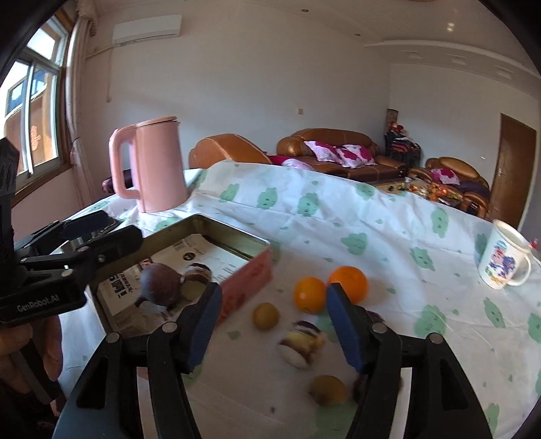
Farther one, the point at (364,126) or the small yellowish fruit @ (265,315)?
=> the point at (364,126)
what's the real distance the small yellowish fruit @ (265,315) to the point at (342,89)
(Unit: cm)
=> approx. 381.0 centimetres
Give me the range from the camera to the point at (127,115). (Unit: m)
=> approx. 1.574 metres
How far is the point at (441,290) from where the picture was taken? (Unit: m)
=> approx. 0.215 metres
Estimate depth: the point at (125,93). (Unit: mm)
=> approx. 1436 millimetres
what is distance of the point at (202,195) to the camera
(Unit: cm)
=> approx. 47.6 centimetres
